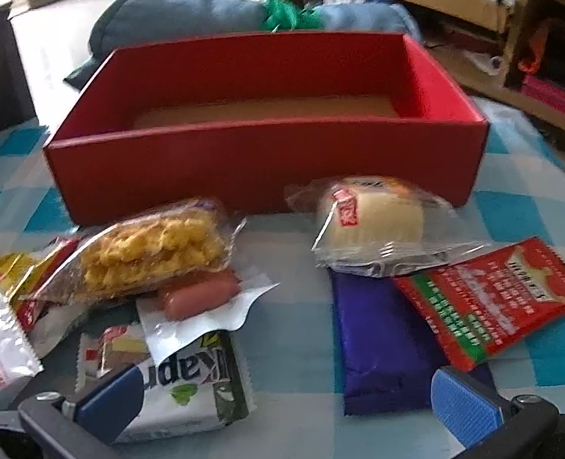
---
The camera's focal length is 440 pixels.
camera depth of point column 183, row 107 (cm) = 41.3
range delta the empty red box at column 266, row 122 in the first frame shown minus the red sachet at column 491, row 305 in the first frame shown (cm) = 3.7
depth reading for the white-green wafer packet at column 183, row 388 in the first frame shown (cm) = 18.5
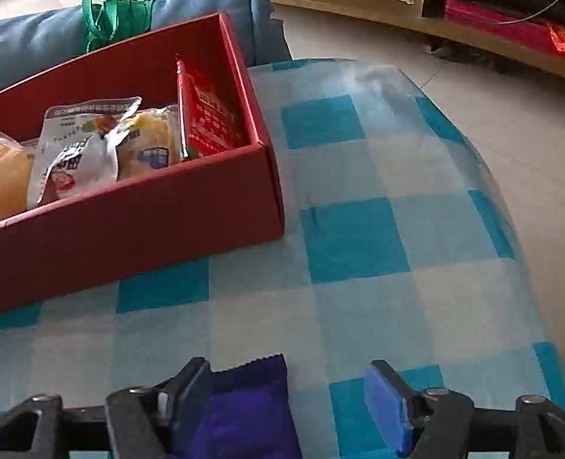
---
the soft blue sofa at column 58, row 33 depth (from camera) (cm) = 36.6
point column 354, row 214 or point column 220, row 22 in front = point column 354, row 214
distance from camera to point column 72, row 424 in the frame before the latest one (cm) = 7.2
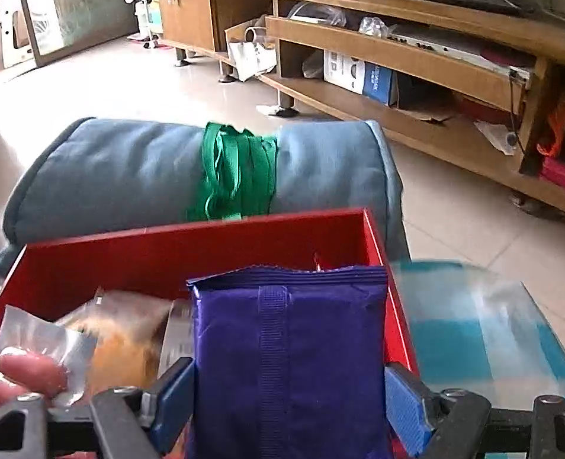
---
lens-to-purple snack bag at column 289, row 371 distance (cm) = 13.1
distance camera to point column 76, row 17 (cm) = 230.6
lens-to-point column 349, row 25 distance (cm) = 95.4
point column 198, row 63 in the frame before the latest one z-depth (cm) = 33.8
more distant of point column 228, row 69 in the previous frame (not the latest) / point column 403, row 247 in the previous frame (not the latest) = point column 228, row 69 in the previous frame (not the latest)
